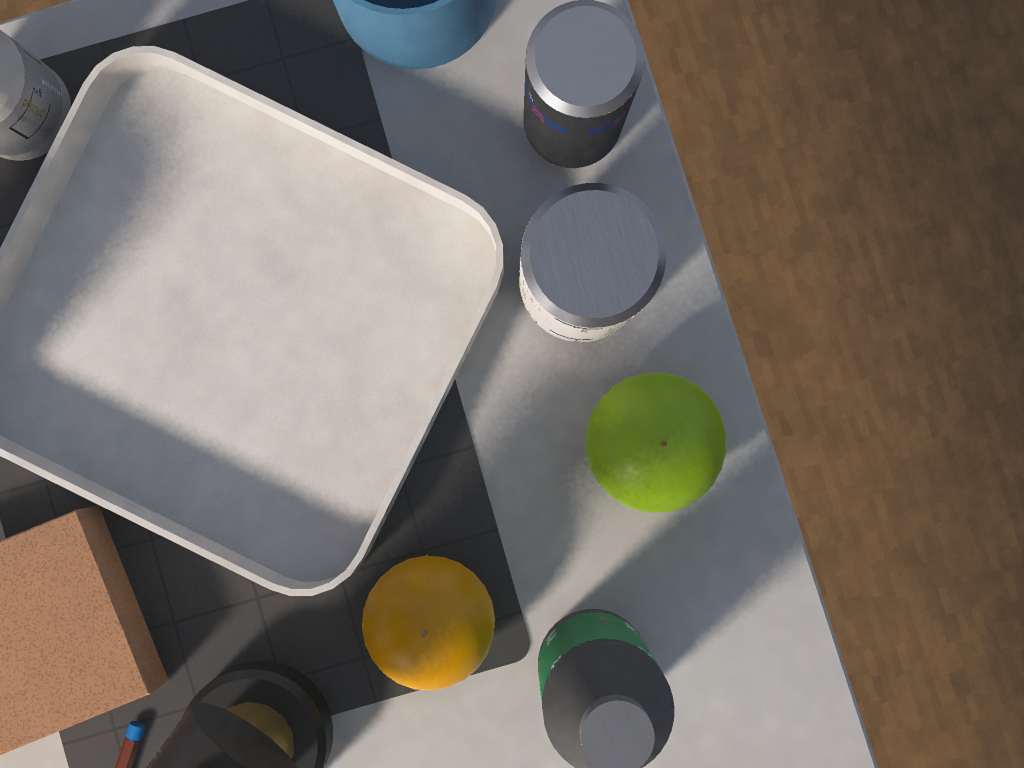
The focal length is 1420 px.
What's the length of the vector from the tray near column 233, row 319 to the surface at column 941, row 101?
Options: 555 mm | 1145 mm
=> 1145 mm
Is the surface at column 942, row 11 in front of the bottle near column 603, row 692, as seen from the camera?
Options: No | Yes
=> No
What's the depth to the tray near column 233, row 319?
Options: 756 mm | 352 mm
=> 756 mm
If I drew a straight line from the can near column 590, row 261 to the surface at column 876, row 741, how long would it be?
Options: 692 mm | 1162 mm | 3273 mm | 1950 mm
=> 1162 mm
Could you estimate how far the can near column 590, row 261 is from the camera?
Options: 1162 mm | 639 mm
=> 639 mm
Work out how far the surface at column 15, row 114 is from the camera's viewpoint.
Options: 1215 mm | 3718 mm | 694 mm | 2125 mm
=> 694 mm
